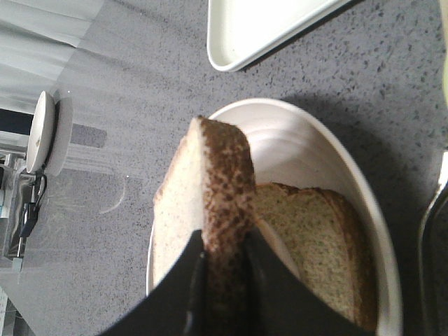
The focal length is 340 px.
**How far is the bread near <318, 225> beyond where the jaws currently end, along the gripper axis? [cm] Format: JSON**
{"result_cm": 3.4}

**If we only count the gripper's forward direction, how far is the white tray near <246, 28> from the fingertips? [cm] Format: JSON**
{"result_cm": 17.8}

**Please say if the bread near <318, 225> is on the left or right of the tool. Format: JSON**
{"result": "right"}

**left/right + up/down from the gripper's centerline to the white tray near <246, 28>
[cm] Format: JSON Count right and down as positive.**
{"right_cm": 1.4, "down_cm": -7.2}

